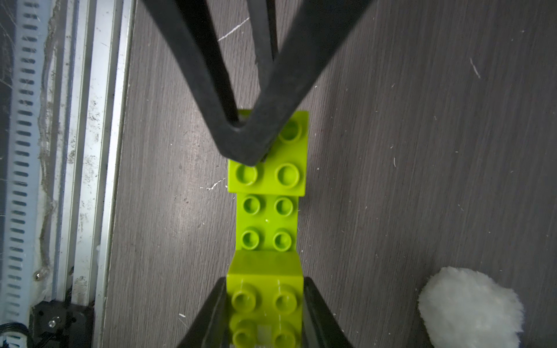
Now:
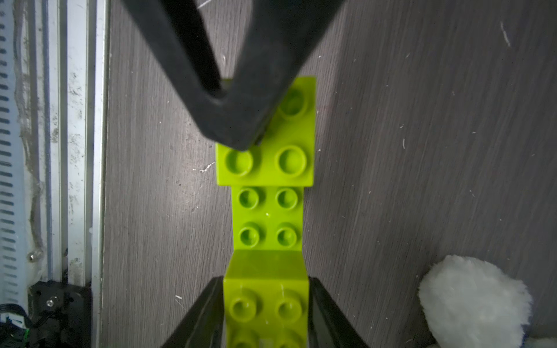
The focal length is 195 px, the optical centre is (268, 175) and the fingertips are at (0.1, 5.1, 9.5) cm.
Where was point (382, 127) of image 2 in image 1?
[374, 147]
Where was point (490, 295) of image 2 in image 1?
[483, 304]
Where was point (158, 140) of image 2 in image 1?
[168, 160]
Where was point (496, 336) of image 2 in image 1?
[493, 344]
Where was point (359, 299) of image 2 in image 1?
[361, 313]
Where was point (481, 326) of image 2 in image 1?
[478, 335]
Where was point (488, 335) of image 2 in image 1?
[485, 343]
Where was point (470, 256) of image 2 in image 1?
[464, 267]
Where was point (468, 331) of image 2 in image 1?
[467, 341]
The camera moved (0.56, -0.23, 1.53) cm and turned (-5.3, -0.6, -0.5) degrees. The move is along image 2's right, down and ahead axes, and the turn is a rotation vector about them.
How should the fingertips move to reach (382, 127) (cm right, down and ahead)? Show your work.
Match in image 1: (374, 147)
Lens distortion: small
With the camera's turn undone = (374, 147) rotated by (5.3, 0.6, 0.5) degrees = (379, 129)
Shift in x = 379 - 382 = -3 px, too small to triangulate
Estimated depth ≈ 19.6 cm
Right of the camera ≈ 11.5 cm
Down from the camera ≈ -4.5 cm
From the fingertips = (right, down, depth) - fingertips = (11.5, -4.5, 19.6) - (0.1, 5.1, 9.5) = (11.4, -9.6, 10.1) cm
Would the fingertips close on that exact spot? no
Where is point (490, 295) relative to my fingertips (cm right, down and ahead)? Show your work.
Match in image 1: (483, 304)
Lens distortion: small, but non-square pixels can throw off triangulation
Estimated depth ≈ 15.3 cm
Right of the camera ≈ 17.4 cm
Down from the camera ≈ 8.8 cm
From the fingertips = (right, down, depth) - fingertips = (17.4, 8.8, 15.3) - (0.1, 5.1, 9.5) = (17.3, 3.7, 5.8) cm
Would the fingertips close on that exact spot? no
